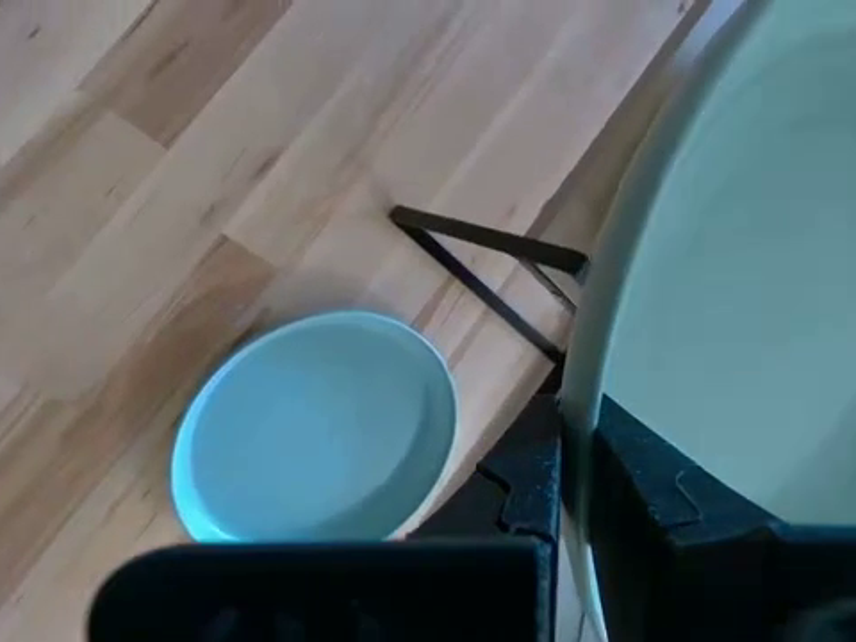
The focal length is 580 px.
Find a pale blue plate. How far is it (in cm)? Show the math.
Location: (320, 425)
Opposite edges: (181, 427), (455, 427)
Size in the image = 455 - 181 = 274 px
Real size ≈ 18.2 cm
Depth = focal length × real size / size in the image = 580 × 18.2 / 274 = 38.5 cm
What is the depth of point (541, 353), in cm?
49.2
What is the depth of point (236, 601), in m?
0.04
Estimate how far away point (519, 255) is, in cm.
26.4
